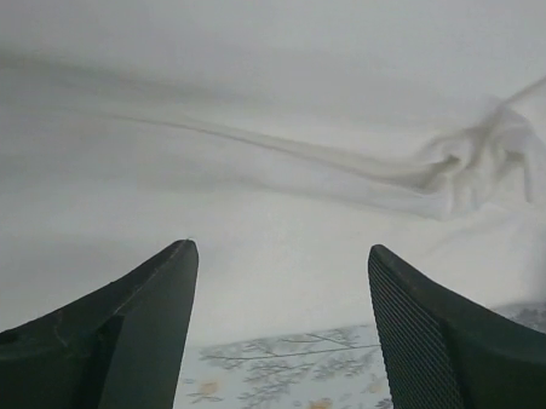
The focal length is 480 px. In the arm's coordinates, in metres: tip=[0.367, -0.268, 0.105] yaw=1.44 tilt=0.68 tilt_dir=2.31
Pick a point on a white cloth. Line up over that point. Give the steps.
White cloth: pixel (355, 32)
Spot straight below the gripper: (196, 175)
Error right in the picture ~ 0.083 m
Error up in the picture ~ 0.061 m
Picture right, in the arm's axes = (cos(yaw), sin(yaw)) = (cos(1.44), sin(1.44)) = (0.130, 0.991)
Picture up, in the arm's axes = (-sin(yaw), cos(yaw)) = (-0.991, 0.130)
Move = error right * picture right + error up * picture up = 0.083 * (0.130, 0.991) + 0.061 * (-0.991, 0.130) = (-0.050, 0.090) m
Target = tip + move = (0.367, -0.268) + (-0.050, 0.090) = (0.317, -0.178) m
Distance to move = sqrt((-0.050)**2 + 0.090**2) = 0.103 m
Lined up already (within 0.02 m)? 0.103 >= 0.02, so no
